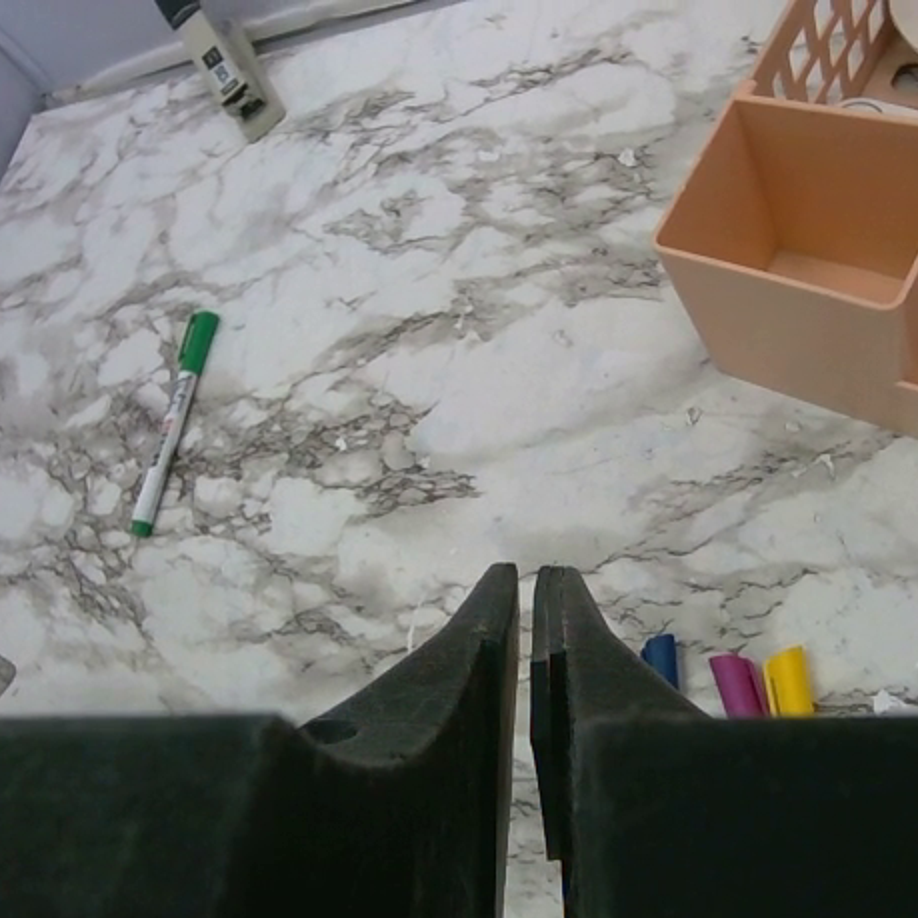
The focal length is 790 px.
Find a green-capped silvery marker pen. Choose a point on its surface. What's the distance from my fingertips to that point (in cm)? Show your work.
Where the fingertips would meet: pixel (529, 580), depth ≈ 14.9 cm
Green-capped silvery marker pen: pixel (199, 335), depth ≈ 46.9 cm
Forward = object depth - fingertip depth = 46.9 - 14.9 = 32.0 cm
Right of the fingertips ≈ -21.3 cm
Down from the fingertips ≈ -10.7 cm
Total distance = √(forward² + right² + down²) = √(32.0² + (-21.3)² + (-10.7)²) = 39.9 cm
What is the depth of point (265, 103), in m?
0.523
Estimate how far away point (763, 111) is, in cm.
26.3
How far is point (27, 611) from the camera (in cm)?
45.9
